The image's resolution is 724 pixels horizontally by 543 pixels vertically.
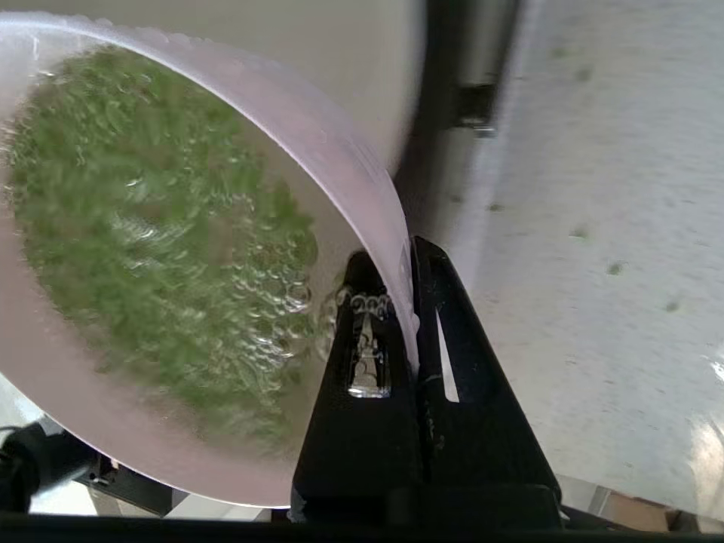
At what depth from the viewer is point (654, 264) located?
0.313 m

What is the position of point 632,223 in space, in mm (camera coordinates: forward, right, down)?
(311, 172, -31)

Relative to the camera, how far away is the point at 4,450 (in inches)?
19.68

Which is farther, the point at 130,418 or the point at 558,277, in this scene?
the point at 558,277

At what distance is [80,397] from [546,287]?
286 mm

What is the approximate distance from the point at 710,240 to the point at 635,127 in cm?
8.4

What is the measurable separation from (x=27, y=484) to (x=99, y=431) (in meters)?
0.438

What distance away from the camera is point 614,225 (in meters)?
0.316

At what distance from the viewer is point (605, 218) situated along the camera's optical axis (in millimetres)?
316

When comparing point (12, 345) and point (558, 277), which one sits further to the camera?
point (558, 277)

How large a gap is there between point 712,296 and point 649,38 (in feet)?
0.529

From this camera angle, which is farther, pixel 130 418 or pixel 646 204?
pixel 646 204

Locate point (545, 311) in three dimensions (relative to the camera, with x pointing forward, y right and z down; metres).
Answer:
(0.346, 0.130, 0.028)

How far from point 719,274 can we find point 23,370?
1.200 feet

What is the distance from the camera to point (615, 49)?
0.269 meters

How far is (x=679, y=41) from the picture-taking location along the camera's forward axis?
0.865 feet

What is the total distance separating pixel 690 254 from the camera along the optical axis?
0.303m

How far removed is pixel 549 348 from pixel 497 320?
4.2 centimetres

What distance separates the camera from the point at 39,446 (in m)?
0.510

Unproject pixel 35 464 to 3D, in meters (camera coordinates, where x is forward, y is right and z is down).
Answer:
(0.503, -0.345, 0.205)

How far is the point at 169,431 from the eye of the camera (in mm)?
177
